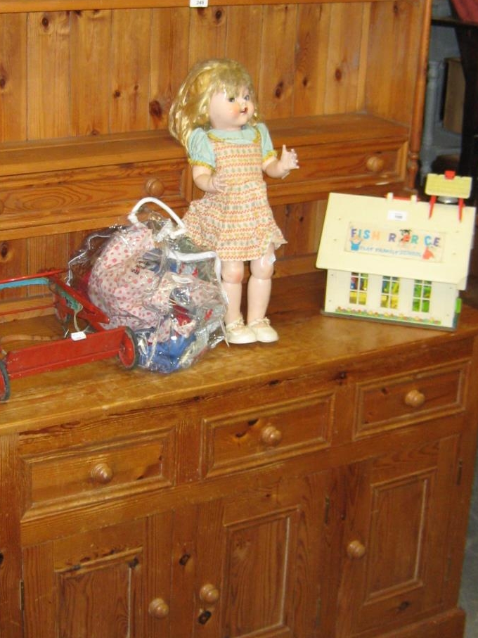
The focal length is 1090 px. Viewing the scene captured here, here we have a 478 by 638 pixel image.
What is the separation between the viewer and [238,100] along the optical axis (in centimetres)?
219

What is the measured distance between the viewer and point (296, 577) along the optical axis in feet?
7.77

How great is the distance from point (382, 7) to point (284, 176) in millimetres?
549

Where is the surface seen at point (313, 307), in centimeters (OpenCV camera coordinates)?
(17, -3, 247)

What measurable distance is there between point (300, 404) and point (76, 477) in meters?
0.50

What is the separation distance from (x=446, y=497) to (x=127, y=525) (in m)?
0.82

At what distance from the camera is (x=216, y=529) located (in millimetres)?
2214

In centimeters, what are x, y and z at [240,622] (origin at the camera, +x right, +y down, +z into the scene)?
(0, 63, 233)

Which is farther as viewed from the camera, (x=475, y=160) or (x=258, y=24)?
(x=475, y=160)

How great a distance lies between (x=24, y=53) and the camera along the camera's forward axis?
2201mm

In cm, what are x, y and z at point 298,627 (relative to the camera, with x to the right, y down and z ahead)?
(13, 66, 241)

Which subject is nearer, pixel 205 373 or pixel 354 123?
pixel 205 373

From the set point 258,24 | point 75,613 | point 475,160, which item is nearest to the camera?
point 75,613

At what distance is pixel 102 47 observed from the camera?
229 centimetres

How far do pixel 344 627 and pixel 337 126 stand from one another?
1127mm

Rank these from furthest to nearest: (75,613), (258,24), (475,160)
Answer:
(475,160) → (258,24) → (75,613)

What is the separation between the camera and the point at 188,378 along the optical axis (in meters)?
2.10

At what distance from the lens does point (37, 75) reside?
223 cm

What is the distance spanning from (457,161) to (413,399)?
5.22 ft

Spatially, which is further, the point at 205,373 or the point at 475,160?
the point at 475,160

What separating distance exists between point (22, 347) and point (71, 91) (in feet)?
1.87

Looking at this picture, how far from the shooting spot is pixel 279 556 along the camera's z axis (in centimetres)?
234

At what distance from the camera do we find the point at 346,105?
8.77 feet
